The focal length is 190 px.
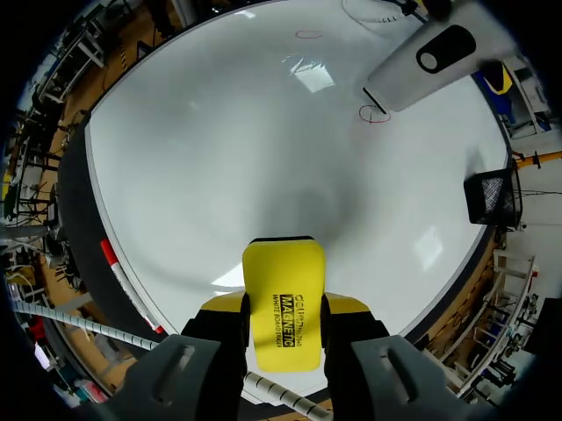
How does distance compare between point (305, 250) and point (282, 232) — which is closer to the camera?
point (305, 250)

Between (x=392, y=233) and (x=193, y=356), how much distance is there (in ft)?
0.65

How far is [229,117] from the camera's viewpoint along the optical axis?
16.6 centimetres

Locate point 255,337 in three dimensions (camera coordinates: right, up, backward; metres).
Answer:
(-0.018, -0.076, -0.096)

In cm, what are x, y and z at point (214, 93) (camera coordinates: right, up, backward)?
(-8.0, 13.6, -16.4)

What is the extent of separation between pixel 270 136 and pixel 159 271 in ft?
0.61

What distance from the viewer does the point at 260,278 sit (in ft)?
0.32

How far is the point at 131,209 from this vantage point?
0.523 ft

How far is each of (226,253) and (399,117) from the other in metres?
0.25

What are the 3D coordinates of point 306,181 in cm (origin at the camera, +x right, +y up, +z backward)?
(1.9, 3.1, -17.0)

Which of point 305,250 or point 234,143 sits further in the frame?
point 234,143

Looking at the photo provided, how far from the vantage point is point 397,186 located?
0.18 metres

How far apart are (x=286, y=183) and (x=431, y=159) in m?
0.20

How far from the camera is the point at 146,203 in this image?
0.528 ft

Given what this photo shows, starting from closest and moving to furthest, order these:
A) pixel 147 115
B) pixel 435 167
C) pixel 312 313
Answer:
1. pixel 312 313
2. pixel 147 115
3. pixel 435 167

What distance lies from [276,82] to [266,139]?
75 millimetres

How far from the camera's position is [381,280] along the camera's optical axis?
0.577 feet

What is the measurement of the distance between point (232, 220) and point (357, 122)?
167mm

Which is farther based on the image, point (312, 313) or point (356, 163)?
point (356, 163)

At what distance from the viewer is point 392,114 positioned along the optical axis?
0.577ft

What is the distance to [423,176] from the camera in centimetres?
17.9

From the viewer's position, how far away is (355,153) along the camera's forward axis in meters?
0.17

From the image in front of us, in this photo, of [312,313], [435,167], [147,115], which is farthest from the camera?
[435,167]
